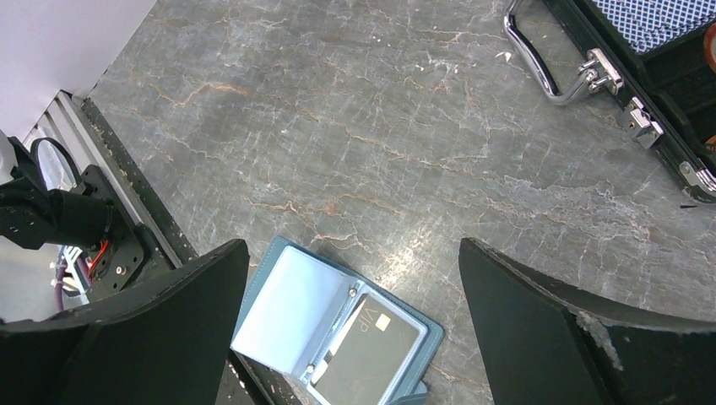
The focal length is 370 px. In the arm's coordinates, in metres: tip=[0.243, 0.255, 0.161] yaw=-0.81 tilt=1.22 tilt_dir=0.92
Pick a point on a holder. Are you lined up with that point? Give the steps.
Holder: at (288, 313)
Where the gripper would land if lowered straight down: (433, 279)
Error right in the picture ≈ -0.112 m
Error up in the picture ≈ -0.025 m
Picture right, in the arm's axes = (cos(yaw), sin(yaw)) = (cos(-0.81), sin(-0.81)) = (0.689, -0.724)
Picture up, in the arm's axes = (-sin(yaw), cos(yaw)) = (0.724, 0.689)
Move = error right × picture right + error up × picture up = -0.112 × (0.689, -0.724) + (-0.025) × (0.724, 0.689) = (-0.095, 0.064) m
Goal = tip + move = (0.243, 0.255) + (-0.095, 0.064) = (0.148, 0.319) m
Distance to move = √((-0.095)² + 0.064²) = 0.115 m
Lined up (within 0.02 m)? 0.115 ≥ 0.02, so no
